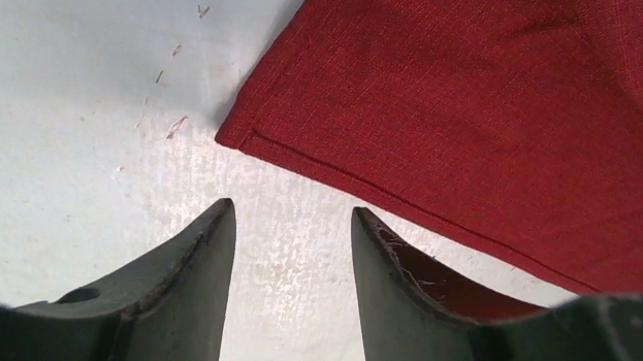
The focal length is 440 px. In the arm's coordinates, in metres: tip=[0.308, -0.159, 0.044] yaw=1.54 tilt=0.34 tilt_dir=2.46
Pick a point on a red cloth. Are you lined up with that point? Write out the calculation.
Red cloth: pixel (488, 84)
Where the gripper would land: (274, 163)
Offset right in the image ≈ 0.086 m
Offset up in the image ≈ 0.027 m
Image right, in the arm's axes = (cos(yaw), sin(yaw)) = (cos(1.54), sin(1.54)) = (0.031, 1.000)
Image up, in the arm's axes = (-sin(yaw), cos(yaw)) = (-1.000, 0.031)
Move = offset right × image right + offset up × image up = 0.086 × (0.031, 1.000) + 0.027 × (-1.000, 0.031) = (-0.024, 0.087) m
Target = tip + move = (0.308, -0.159) + (-0.024, 0.087) = (0.284, -0.072) m
Distance to move = √((-0.024)² + 0.087²) = 0.090 m
Lined up (within 0.02 m)? 0.090 ≥ 0.02, so no
